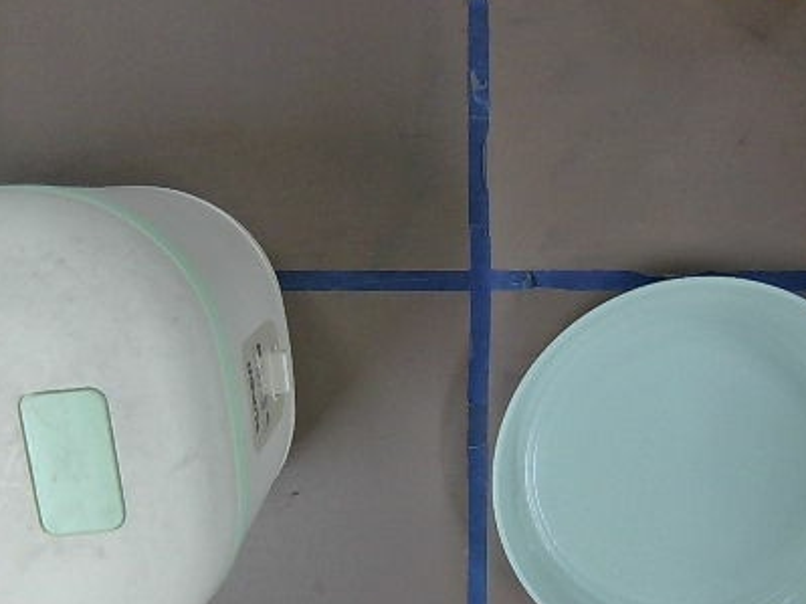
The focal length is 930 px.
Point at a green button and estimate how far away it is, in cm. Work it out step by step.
Location: (65, 425)
Edges: (61, 391), (84, 532)
Span in pixels = sqrt((84 - 61)^2 + (532 - 391)^2) = 143 px
Physical span: about 4.5 cm
Depth = focal length * physical span / span in pixels = 930 * 4.5 / 143 = 29.3 cm
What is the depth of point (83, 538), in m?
0.29
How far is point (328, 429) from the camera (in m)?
0.47
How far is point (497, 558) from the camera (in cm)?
48.8
